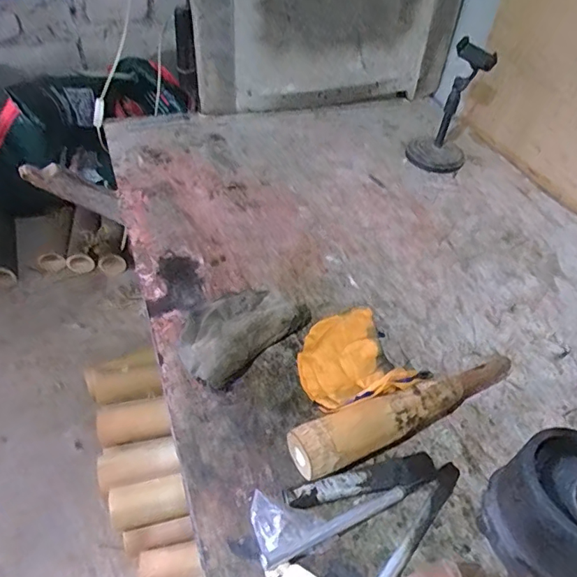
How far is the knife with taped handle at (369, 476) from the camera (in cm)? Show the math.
Edge pixels: (284, 498), (434, 466)
Real size: about 14.9 cm
Size in pixels = sqrt((434 - 284)^2 + (498 - 466)^2) = 153 px
Focal length: about 490 px
Distance from the camera = focal length * real size / size in pixels = 490 * 14.9 / 153 = 47.7 cm
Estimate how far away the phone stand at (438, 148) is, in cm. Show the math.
Edge pixels: (486, 50), (426, 171)
Real size: about 24.6 cm
Size in pixels = sqrt((486 - 426)^2 + (171 - 50)^2) = 135 px
Distance from the camera = focal length * real size / size in pixels = 490 * 24.6 / 135 = 89.3 cm
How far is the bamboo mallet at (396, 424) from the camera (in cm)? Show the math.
Edge pixels: (292, 459), (510, 369)
Real size: about 25.1 cm
Size in pixels = sqrt((510 - 292)^2 + (459 - 369)^2) = 236 px
Distance from the camera = focal length * real size / size in pixels = 490 * 25.1 / 236 = 52.1 cm
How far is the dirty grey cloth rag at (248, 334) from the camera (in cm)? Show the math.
Edge pixels: (189, 374), (289, 298)
Real size: about 15.2 cm
Size in pixels = sqrt((289 - 189)^2 + (374 - 298)^2) = 126 px
Distance from the camera = focal length * real size / size in pixels = 490 * 15.2 / 126 = 59.1 cm
